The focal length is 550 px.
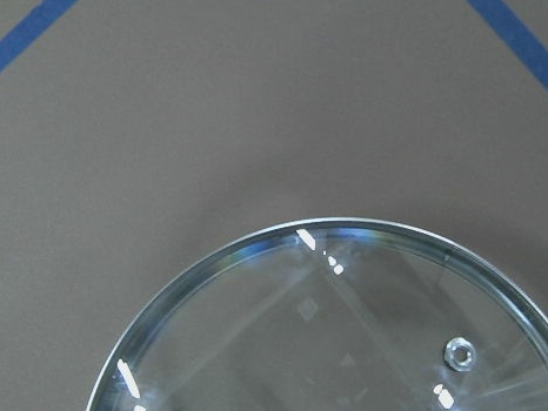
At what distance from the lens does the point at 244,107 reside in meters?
0.224

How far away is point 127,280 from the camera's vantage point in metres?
0.229

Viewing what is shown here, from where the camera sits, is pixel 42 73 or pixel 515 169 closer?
pixel 515 169

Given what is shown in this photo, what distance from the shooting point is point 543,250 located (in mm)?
207

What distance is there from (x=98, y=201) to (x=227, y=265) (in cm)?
6.2

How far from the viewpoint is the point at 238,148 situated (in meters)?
0.224

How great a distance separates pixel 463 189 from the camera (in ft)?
0.693

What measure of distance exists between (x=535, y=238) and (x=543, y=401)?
0.062 m

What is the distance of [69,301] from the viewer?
0.232m

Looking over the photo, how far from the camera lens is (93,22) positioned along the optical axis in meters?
0.232

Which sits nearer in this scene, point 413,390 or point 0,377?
point 413,390

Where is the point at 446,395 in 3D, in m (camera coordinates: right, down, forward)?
(0.067, 0.073, 0.205)

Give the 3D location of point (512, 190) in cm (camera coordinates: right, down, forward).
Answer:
(9.3, -0.6, 20.9)

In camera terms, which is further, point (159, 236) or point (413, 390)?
point (159, 236)

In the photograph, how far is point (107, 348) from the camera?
230mm

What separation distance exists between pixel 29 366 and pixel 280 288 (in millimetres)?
113

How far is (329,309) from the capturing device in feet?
0.698

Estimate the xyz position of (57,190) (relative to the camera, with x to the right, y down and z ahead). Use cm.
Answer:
(-9.0, -0.6, 23.4)

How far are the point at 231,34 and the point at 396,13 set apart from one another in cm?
6.7

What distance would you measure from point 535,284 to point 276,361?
0.349ft

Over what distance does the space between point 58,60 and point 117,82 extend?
2.7cm
